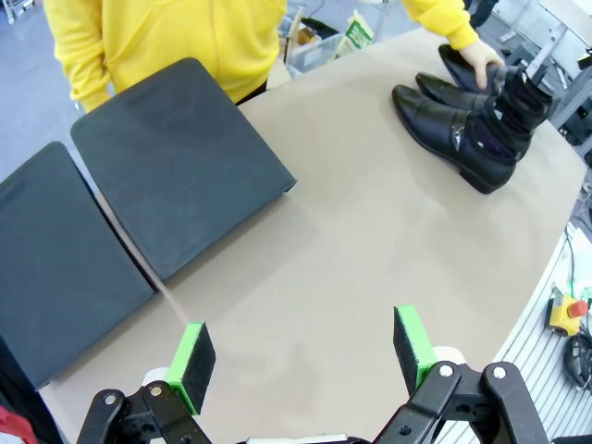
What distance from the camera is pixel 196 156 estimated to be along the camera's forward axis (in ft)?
1.354

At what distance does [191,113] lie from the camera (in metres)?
0.422

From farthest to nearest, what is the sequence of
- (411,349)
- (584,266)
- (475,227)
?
(584,266) → (475,227) → (411,349)

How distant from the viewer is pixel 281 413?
380 mm

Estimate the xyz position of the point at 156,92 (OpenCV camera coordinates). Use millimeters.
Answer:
(-193, -186, 412)

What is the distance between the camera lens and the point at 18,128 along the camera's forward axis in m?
1.428

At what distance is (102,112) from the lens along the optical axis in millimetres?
383

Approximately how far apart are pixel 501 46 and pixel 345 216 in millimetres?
3078

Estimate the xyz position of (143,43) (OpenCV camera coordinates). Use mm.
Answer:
(-228, -273, 412)

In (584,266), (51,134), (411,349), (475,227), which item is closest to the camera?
(411,349)

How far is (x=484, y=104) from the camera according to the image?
1.754 ft

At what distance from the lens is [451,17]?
51.1 centimetres

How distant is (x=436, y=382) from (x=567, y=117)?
8.198ft

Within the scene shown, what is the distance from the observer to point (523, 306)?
476 millimetres

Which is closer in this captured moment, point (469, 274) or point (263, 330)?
point (263, 330)

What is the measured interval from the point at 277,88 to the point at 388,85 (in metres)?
0.235

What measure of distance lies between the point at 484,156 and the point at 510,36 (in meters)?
3.234

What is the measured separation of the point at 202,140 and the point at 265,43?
0.267 m

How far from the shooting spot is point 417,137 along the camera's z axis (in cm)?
57.6

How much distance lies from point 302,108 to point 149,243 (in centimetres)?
36.2

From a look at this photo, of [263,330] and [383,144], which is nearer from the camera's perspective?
[263,330]

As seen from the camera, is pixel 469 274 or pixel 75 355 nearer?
pixel 75 355

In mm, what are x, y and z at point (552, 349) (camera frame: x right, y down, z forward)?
(601, 285, 587)
